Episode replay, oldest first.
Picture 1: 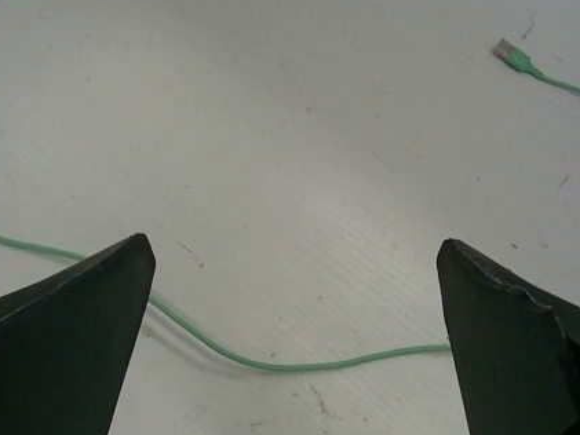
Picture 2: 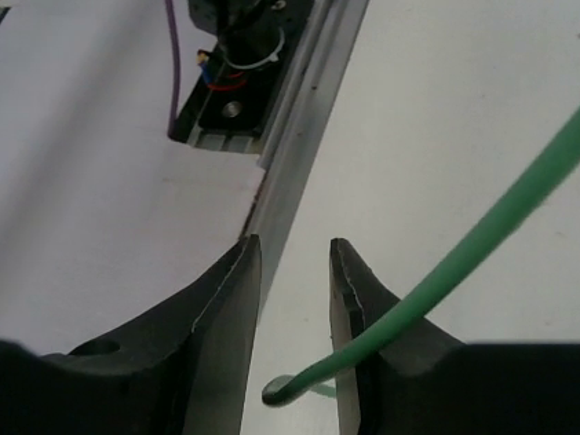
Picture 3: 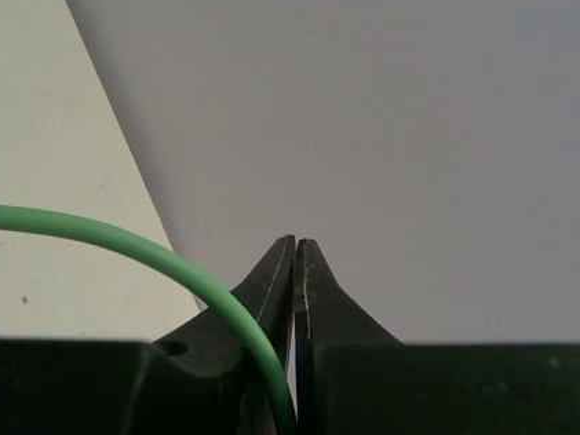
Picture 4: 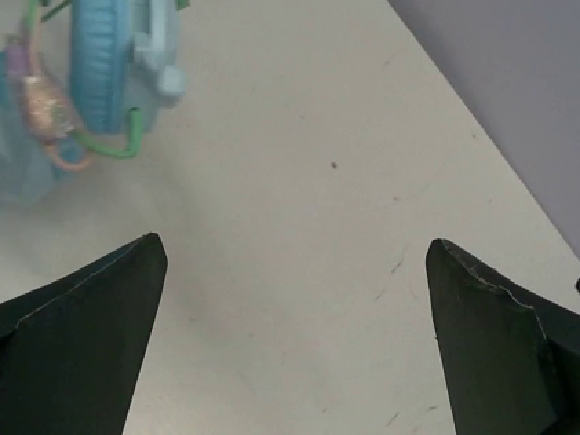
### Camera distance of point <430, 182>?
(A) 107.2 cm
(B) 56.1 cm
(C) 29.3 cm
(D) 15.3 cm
B

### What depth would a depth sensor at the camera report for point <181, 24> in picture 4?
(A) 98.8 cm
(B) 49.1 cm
B

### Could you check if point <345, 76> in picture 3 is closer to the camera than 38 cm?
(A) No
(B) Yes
A

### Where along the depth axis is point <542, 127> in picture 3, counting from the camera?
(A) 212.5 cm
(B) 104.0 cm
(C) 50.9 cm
C

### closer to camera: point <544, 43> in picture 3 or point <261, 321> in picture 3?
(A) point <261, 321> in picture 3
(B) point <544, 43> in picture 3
A

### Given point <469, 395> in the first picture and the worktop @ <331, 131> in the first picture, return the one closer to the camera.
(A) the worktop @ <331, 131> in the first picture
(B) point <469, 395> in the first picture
B

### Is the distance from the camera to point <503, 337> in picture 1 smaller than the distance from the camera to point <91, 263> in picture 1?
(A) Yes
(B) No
A

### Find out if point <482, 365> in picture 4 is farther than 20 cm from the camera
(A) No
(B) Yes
A

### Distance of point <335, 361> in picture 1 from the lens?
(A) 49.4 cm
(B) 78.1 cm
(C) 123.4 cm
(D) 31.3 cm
D

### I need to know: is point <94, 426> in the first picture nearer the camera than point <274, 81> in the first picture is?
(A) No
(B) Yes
B

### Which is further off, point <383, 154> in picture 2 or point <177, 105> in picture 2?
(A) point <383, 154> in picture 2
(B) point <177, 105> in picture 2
B

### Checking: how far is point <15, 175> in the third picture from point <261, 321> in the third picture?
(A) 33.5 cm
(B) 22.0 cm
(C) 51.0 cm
C

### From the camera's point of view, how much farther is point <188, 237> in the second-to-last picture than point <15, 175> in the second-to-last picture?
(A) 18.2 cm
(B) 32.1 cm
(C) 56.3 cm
A

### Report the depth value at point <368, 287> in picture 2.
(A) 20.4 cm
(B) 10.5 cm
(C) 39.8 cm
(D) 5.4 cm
B

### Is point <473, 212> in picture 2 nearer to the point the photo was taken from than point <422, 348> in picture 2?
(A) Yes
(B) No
B

